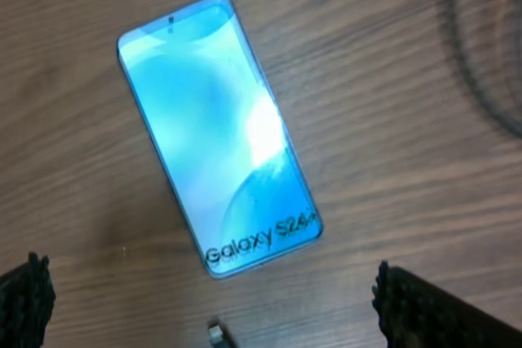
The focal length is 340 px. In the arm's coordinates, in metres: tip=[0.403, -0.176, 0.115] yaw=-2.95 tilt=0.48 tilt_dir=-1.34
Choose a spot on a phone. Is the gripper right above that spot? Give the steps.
Phone: at (198, 82)
Where the gripper would land: (219, 221)
Offset right in the image ~ -0.013 m
Offset up in the image ~ 0.082 m
Image right, in the arm's axes = (cos(yaw), sin(yaw)) = (cos(-2.95), sin(-2.95)) = (-0.982, -0.190)
Image up, in the arm's axes = (-sin(yaw), cos(yaw)) = (0.190, -0.982)
Move = offset right * image right + offset up * image up = -0.013 * (-0.982, -0.190) + 0.082 * (0.190, -0.982) = (0.028, -0.078) m
Goal = tip + move = (0.403, -0.176) + (0.028, -0.078) = (0.431, -0.254) m
Length of the move = sqrt(0.028**2 + (-0.078)**2) = 0.083 m
Lined up (within 0.02 m)? 0.083 >= 0.02, so no
